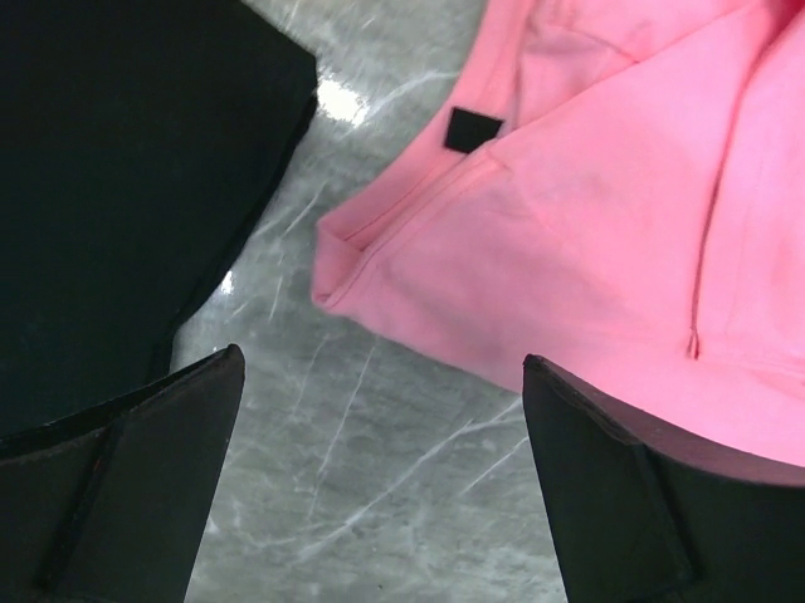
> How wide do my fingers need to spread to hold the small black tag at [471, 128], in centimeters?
1.8 cm
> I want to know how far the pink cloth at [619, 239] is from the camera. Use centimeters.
21.3 cm
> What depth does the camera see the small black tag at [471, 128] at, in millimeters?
192 mm
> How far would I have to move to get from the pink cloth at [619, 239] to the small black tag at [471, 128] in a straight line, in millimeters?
81 mm
